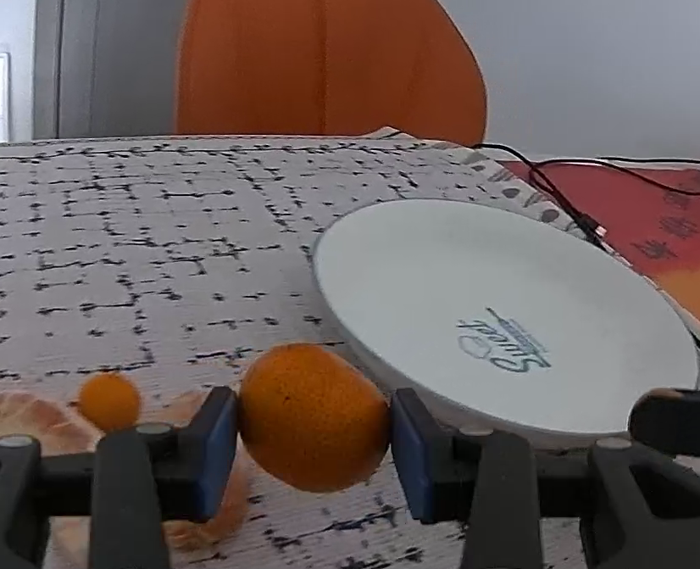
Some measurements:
Q: How much is the distance from the spot at (396, 24) to the spot at (323, 147)?
A: 19.4 centimetres B: 41.2 centimetres C: 28.3 centimetres
A: B
Q: The spot at (396, 24) is how far from the camera?
A: 85.9 centimetres B: 50.7 centimetres C: 145.6 centimetres
A: A
Q: Range to the spot at (577, 103)?
A: 223.5 centimetres B: 53.4 centimetres C: 109.3 centimetres
A: C
